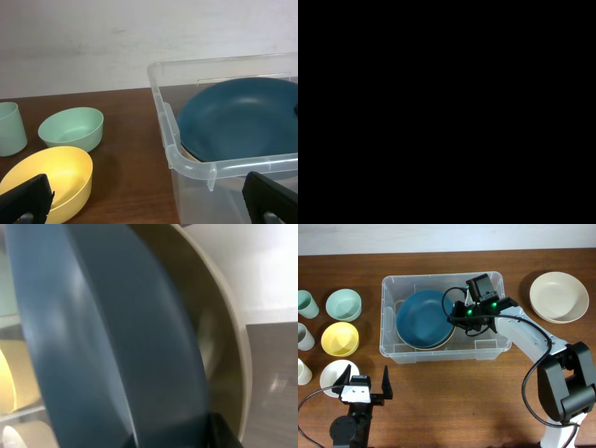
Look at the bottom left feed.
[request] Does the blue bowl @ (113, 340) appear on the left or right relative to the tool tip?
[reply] left
